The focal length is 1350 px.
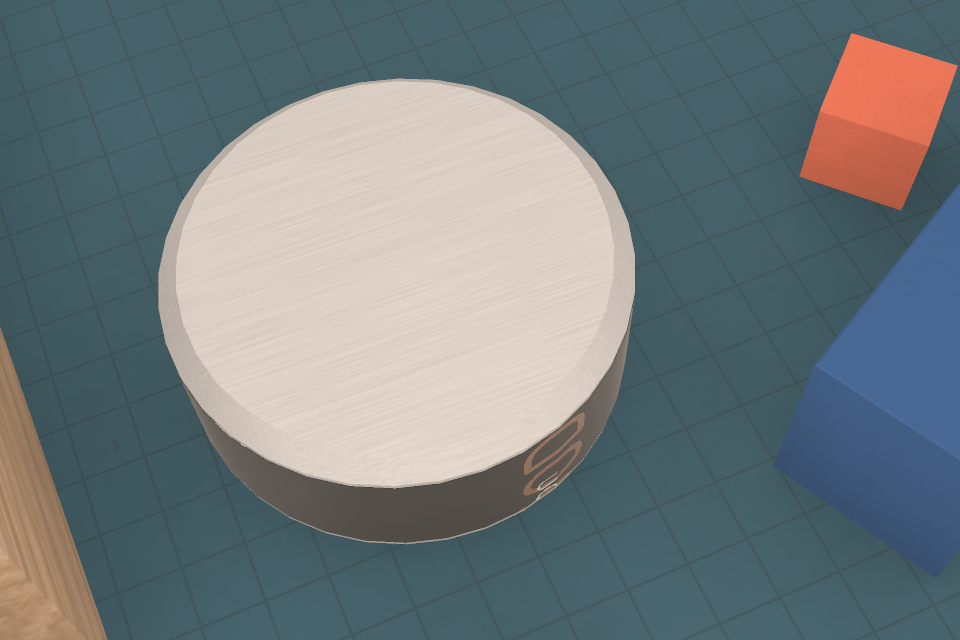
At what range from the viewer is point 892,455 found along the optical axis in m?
0.22

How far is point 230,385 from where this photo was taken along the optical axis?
8.86 inches

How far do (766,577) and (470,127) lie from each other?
98 millimetres

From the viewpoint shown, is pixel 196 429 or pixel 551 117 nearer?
pixel 196 429

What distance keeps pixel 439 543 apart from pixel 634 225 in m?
0.08

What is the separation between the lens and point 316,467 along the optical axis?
8.68 inches

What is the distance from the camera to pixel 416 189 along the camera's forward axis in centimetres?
24.4

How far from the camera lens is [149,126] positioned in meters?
0.30

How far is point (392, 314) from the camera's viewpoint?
23.1cm

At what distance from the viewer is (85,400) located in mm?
264

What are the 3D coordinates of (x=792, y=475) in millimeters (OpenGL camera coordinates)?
(58, -29, -250)

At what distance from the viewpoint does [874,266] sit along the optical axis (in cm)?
27.5

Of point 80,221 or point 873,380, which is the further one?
point 80,221

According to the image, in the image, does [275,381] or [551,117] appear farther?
[551,117]

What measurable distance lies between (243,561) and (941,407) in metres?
0.12

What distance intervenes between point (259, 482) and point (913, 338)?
0.11m

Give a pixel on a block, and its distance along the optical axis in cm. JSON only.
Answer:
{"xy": [877, 121], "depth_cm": 26.5}

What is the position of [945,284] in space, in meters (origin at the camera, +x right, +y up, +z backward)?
(0.077, 0.006, -0.224)
